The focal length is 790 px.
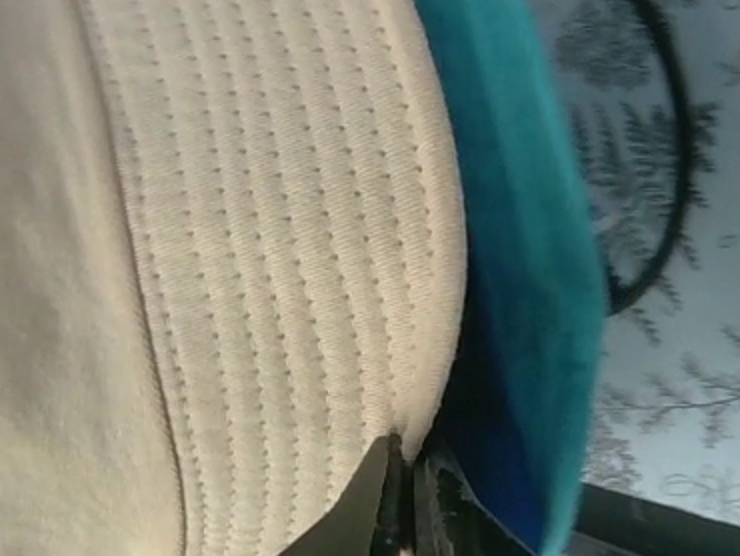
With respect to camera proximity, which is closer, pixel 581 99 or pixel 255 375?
pixel 255 375

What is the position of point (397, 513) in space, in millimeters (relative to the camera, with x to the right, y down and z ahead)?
(4, 31, 100)

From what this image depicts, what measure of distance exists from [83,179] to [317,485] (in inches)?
2.70

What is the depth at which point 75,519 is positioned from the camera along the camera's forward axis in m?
0.147

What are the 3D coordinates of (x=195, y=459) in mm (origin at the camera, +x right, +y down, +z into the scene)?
(-32, 33, 142)

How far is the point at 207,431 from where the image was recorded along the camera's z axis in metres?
0.142

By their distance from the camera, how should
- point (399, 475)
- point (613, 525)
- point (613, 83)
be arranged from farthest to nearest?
point (613, 525), point (613, 83), point (399, 475)

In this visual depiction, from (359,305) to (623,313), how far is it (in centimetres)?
18.3

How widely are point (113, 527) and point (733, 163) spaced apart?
196 millimetres

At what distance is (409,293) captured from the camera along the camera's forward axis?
5.33 inches

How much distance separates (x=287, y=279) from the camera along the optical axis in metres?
0.137

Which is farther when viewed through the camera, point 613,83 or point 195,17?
point 613,83

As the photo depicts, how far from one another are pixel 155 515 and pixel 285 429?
0.100 ft

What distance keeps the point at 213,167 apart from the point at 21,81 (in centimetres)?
4.0

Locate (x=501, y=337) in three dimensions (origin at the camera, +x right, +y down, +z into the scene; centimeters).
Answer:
(2.5, 1.2, 15.0)

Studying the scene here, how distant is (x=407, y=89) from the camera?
134 mm

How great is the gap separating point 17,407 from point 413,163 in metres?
0.085

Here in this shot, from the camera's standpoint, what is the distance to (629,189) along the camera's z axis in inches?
10.70

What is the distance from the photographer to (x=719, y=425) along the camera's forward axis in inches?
10.25

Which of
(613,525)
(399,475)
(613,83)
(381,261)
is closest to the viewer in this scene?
(399,475)

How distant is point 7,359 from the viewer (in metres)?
0.147

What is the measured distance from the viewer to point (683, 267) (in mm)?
258
